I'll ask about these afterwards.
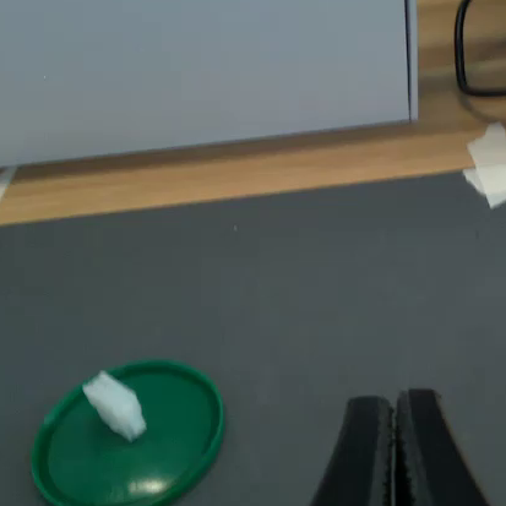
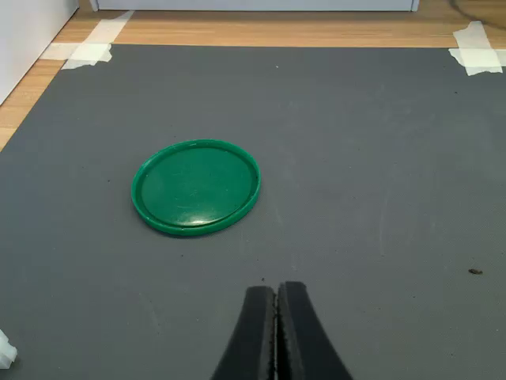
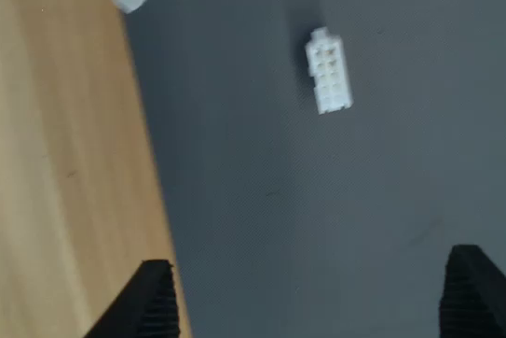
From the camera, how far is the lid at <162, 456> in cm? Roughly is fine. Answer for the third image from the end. The depth is 34 centimeters.
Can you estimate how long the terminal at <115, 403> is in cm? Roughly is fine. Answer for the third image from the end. My estimate is 4 centimeters.
